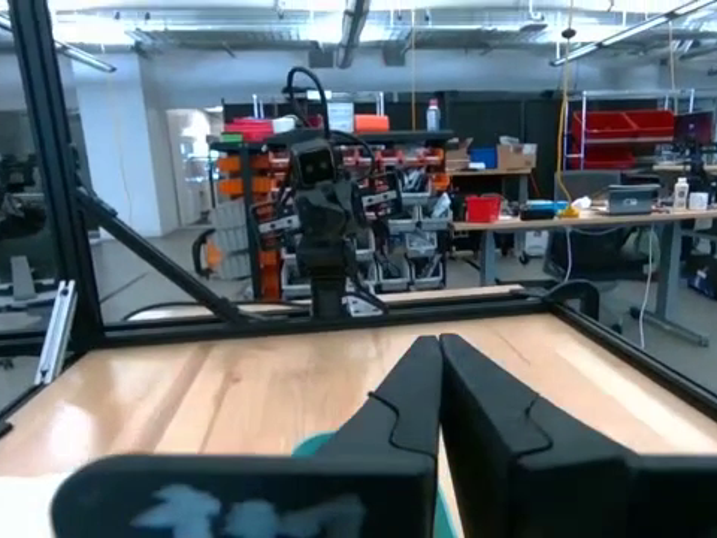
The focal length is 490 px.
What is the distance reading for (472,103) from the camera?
4040 millimetres

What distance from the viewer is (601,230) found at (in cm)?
276.8

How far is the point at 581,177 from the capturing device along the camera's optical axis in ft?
9.479

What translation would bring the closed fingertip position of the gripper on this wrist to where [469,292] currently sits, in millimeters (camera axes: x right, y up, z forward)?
(186, -23, 765)

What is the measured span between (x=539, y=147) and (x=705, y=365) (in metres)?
2.367

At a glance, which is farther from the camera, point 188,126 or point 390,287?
point 188,126

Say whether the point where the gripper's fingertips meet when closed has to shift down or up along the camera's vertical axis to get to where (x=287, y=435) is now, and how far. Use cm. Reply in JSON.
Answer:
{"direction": "down", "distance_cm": 14.4}

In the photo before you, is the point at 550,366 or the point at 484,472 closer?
the point at 484,472

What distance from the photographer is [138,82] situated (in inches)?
201.91

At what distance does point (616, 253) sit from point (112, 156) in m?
4.890

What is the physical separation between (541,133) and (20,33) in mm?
4100

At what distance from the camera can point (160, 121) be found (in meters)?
5.243

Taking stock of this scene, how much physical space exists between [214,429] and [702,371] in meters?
2.601

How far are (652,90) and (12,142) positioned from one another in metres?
6.108

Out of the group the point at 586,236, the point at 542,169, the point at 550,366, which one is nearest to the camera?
the point at 550,366

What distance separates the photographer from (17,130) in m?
4.578

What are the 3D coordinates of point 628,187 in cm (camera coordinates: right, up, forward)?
(140.9, 42.5, 243.8)

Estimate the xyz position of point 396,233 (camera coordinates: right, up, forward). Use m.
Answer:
(0.189, 0.170, 2.351)

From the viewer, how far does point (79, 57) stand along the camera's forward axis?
5.017 m

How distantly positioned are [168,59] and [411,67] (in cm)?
250.8

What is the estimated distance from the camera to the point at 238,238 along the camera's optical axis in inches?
108.47

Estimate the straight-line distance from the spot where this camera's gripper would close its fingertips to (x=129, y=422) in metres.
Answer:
0.507

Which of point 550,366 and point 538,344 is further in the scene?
point 538,344

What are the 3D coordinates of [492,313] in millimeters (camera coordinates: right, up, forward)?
(218, -72, 776)

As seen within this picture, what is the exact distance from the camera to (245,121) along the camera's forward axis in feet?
9.033

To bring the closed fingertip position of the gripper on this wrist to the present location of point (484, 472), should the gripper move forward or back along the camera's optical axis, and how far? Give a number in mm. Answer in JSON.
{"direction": "back", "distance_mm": 40}

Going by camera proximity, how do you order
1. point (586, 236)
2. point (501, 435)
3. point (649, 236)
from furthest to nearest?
point (649, 236) > point (586, 236) > point (501, 435)
